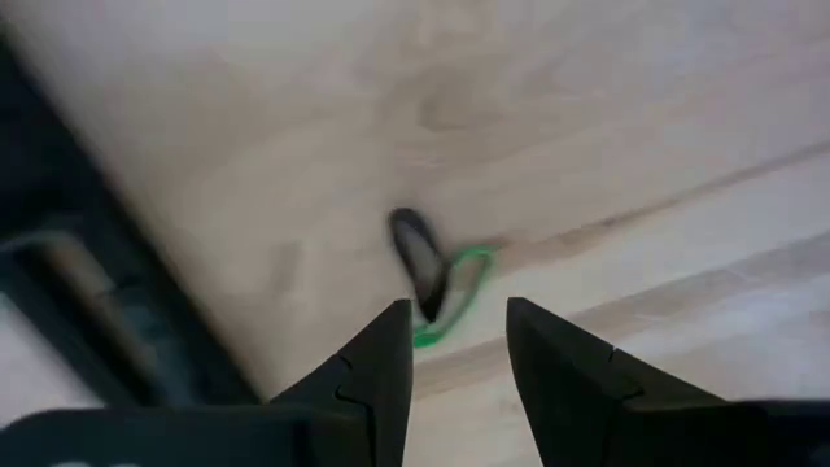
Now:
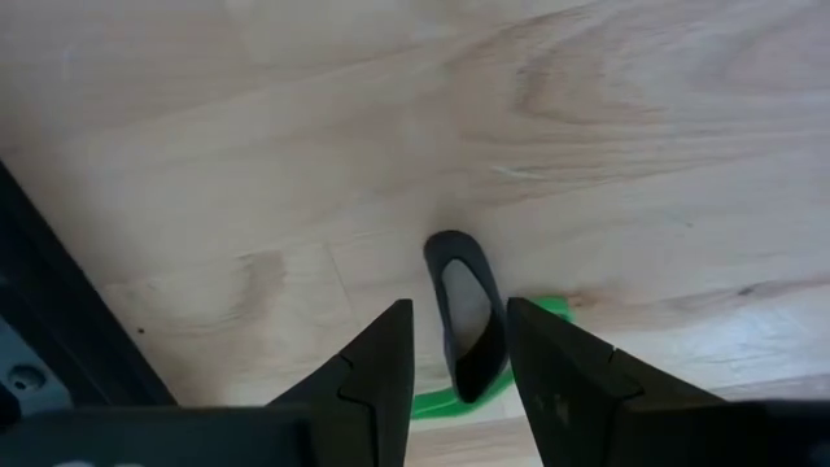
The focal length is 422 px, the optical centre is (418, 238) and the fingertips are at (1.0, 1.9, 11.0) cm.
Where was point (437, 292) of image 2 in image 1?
[401, 253]
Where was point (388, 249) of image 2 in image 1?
[363, 227]
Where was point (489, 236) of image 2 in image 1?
[428, 208]
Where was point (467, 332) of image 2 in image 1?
[426, 282]
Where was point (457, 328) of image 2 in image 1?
[419, 280]
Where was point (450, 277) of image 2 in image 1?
[409, 241]
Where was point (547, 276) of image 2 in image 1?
[475, 230]
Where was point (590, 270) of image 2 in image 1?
[500, 220]
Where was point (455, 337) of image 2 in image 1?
[419, 287]
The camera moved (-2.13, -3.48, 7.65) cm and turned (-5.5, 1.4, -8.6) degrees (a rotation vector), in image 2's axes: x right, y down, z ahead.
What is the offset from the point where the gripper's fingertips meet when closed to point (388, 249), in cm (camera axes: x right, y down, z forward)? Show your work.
In image 1: (363, 227)
Lens distortion: small
With the camera's turn undone = (363, 227) rotated by (5.5, -1.4, 8.6) degrees = (357, 177)
Shift in y = 177 - 249 = -72 px
Pixels from centre = 177 - 238 = -61 px
Depth = (focal length * move down - pixels from centre * move ahead) / shift = (422 * (-3.48) - (-61) * 7.65) / (-72) = (-1468.56 - (-466.65)) / (-72) = -1001.91 / (-72) = 13.9 cm
Right of the camera = (x - centre x) * depth / focal length = (388 - 418) * 13.9 / 422 = -1.0 cm
Down from the camera = (y - centre y) * depth / focal length = (249 - 238) * 13.9 / 422 = 0.4 cm
From the fingertips = (right, down, depth) - fingertips = (-1.0, 0.4, 13.9) - (1.0, 1.9, 11.0) = (-2.0, -1.5, 2.9) cm
If I closed now, would that point be between the fingertips? no
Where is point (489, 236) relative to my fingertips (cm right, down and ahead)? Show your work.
In image 1: (428, 208)
Lens distortion: small
With the camera's turn undone = (428, 208) rotated by (5.5, -1.4, 8.6) degrees = (425, 168)
Shift in y = 168 - 236 = -68 px
Pixels from centre = 168 - 238 = -70 px
Depth = (focal length * move down - pixels from centre * move ahead) / shift = (422 * (-3.48) - (-70) * 7.65) / (-68) = (-1468.56 - (-535.5)) / (-68) = -933.06 / (-68) = 13.7 cm
Right of the camera = (x - centre x) * depth / focal length = (489 - 418) * 13.7 / 422 = 2.3 cm
Down from the camera = (y - centre y) * depth / focal length = (236 - 238) * 13.7 / 422 = -0.1 cm
From the fingertips = (right, down, depth) - fingertips = (2.3, -0.1, 13.7) - (1.0, 1.9, 11.0) = (1.3, -2.0, 2.7) cm
If I closed now, would that point be between the fingertips? no
